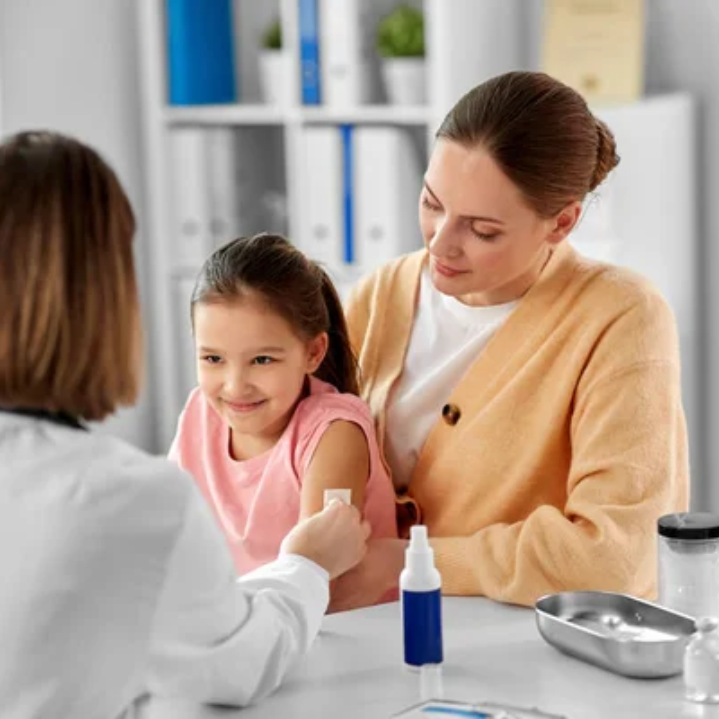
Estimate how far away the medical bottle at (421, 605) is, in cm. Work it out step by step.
Opposite edges: (417, 525), (422, 667)
Actual size ≈ 15.0 cm
Size in the image = √((422 - 417)² + (667 - 525)²) = 142 px
Focal length ≈ 1620 px
Distance = focal length · actual size / size in the image = 1620 · 15.0 / 142 = 171.1 cm
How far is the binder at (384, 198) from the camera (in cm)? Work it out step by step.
Opposite edges: (382, 126), (382, 264)
Actual size ≈ 34.3 cm
Size in the image = 264 - 126 = 138 px
Distance = focal length · actual size / size in the image = 1620 · 34.3 / 138 = 402.7 cm
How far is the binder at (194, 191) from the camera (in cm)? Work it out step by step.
Opposite edges: (190, 128), (195, 272)
Actual size ≈ 38.4 cm
Size in the image = √((195 - 190)² + (272 - 128)²) = 144 px
Distance = focal length · actual size / size in the image = 1620 · 38.4 / 144 = 432.0 cm
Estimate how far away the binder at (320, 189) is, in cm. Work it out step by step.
Opposite edges: (325, 126), (328, 268)
Actual size ≈ 36.0 cm
Size in the image = √((328 - 325)² + (268 - 126)²) = 142 px
Distance = focal length · actual size / size in the image = 1620 · 36.0 / 142 = 410.7 cm
